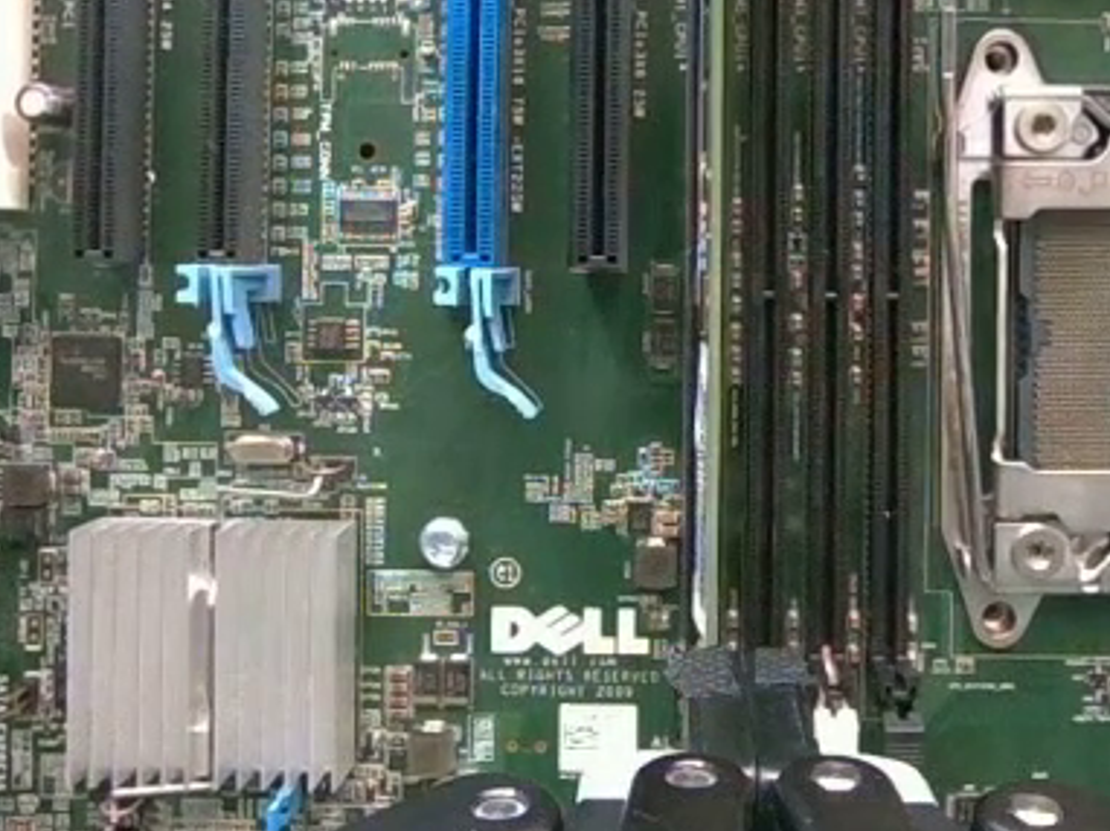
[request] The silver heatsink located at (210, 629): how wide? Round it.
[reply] 5 cm.
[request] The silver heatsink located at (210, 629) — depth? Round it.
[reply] 18 cm.
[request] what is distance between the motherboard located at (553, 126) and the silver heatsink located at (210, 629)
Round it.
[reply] 10 cm.
